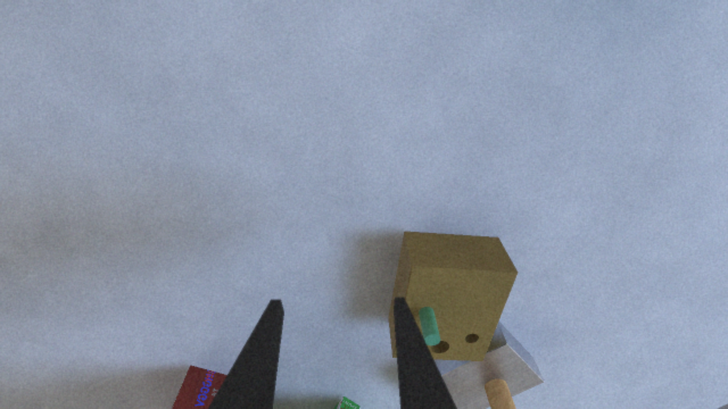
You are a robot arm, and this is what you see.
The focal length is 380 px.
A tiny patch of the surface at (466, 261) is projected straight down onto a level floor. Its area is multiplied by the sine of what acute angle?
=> 0°
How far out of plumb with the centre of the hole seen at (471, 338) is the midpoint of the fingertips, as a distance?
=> 0.09 m
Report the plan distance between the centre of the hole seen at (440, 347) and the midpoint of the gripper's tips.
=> 0.09 m
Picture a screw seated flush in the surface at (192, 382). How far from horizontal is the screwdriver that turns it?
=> 0°
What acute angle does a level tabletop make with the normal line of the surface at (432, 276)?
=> 90°
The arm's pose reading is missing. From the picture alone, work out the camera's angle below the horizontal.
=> 59°
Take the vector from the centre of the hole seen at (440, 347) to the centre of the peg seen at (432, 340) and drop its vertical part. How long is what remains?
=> 0.03 m
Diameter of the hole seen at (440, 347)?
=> 0.01 m
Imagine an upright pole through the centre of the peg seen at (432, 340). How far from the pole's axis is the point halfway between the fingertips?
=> 0.06 m
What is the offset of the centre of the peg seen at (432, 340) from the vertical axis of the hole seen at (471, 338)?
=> 0.03 m
